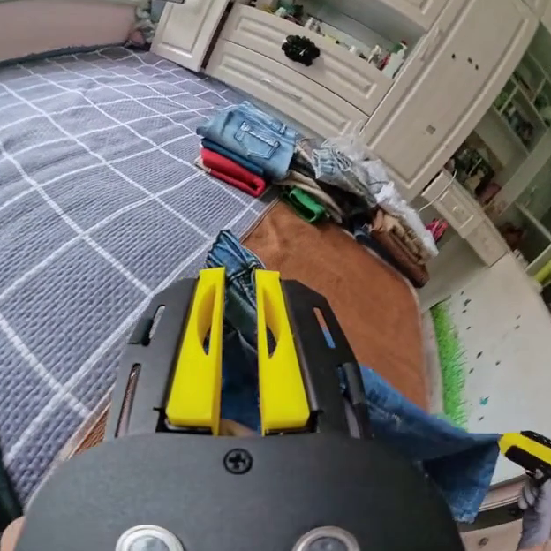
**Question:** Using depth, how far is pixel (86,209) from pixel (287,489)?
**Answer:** 21.5 inches

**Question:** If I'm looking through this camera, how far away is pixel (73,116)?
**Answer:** 21.1 inches

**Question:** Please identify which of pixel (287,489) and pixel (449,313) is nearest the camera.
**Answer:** pixel (287,489)

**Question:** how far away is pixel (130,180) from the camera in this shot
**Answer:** 20.3 inches

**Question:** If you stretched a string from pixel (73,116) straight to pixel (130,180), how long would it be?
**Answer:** 16.5 inches

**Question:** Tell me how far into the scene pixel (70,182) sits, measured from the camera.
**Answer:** 15.9 inches

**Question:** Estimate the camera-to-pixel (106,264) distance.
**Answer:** 14.0 inches

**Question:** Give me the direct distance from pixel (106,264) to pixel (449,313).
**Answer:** 91.2 inches

